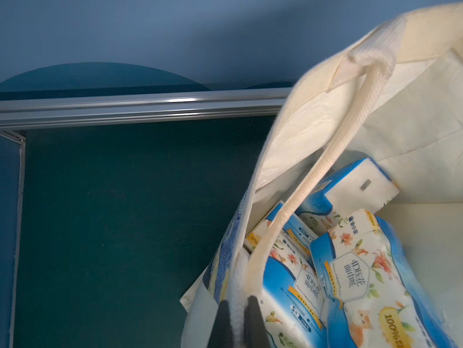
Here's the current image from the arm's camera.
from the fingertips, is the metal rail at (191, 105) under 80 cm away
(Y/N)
Y

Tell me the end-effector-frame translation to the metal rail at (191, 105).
7.9 cm left, then 4.3 cm up, then 30.5 cm forward

